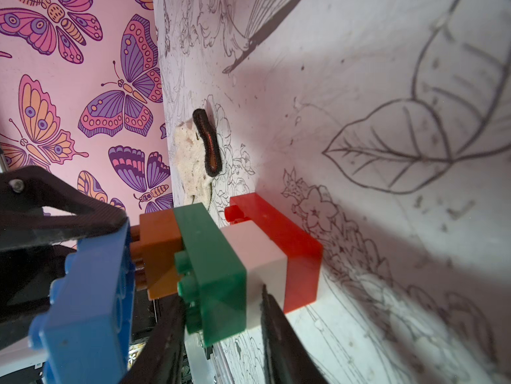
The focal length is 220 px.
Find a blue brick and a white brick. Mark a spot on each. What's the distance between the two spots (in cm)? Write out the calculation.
Blue brick: at (86, 296), depth ≈ 7.9 cm
White brick: at (254, 259), depth ≈ 9.1 cm
Gap in the image plane ≈ 6.1 cm
Depth gap = 9.1 - 7.9 = 1.2 cm
Total distance = √(gap in the image plane² + depth gap²) = √(6.1² + 1.2²) = 6.2 cm
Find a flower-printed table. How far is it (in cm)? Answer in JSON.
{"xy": [424, 279], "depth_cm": 6.3}
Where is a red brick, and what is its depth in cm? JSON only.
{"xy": [294, 256], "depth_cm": 9.3}
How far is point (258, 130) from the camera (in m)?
0.138
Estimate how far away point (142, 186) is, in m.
0.651
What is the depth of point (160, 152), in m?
0.636
